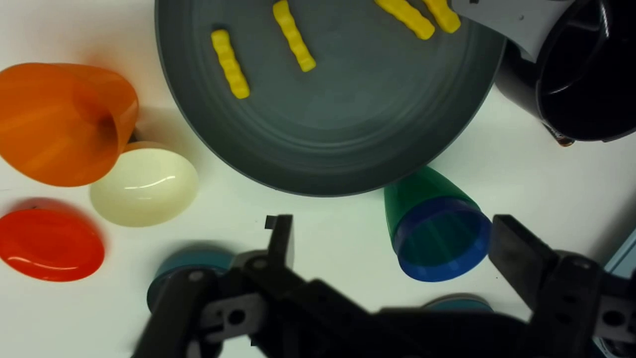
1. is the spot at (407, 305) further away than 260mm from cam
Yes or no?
Yes
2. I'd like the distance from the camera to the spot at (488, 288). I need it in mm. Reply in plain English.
Measured from the camera, the spot at (488, 288) is 476mm away.
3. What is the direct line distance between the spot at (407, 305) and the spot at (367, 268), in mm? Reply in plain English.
The spot at (407, 305) and the spot at (367, 268) sit about 93mm from each other.
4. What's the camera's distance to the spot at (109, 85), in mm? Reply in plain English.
The camera's distance to the spot at (109, 85) comes out to 256mm.
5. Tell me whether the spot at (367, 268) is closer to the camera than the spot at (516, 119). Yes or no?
No
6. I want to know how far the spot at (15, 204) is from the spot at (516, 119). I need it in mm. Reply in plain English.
The straight-line distance between the spot at (15, 204) and the spot at (516, 119) is 480mm.
